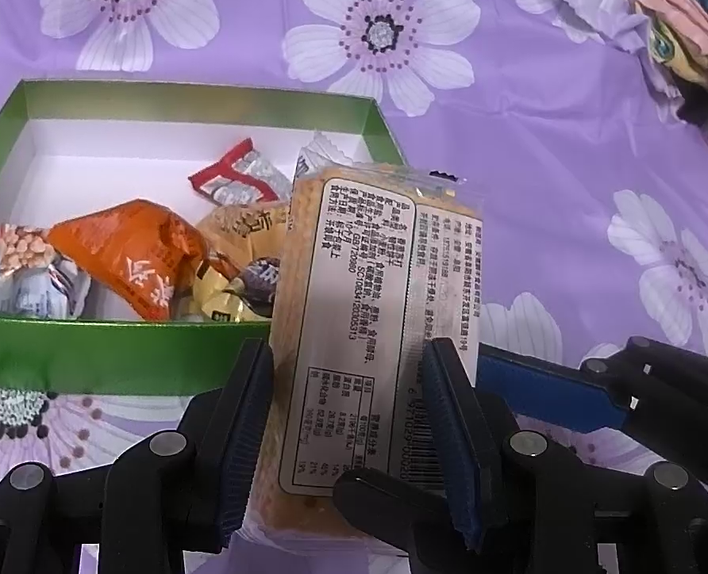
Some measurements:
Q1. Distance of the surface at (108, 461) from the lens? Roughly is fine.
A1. The depth is 21 centimetres.

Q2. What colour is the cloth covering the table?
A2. Purple with white flowers.

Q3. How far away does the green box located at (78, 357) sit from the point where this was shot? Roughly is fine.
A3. 20 centimetres from the camera.

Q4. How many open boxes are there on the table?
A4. There is one open box.

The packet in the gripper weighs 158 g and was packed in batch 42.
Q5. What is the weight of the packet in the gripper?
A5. The packet in the gripper weighs 158 g.

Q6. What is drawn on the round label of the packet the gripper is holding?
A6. The label on the held packet is not round; it is rectangular and covered with printed text.

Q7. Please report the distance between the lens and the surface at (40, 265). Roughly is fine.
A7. Looks like 21 centimetres.

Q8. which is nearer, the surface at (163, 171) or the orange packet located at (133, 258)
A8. Looks like the orange packet located at (133, 258).

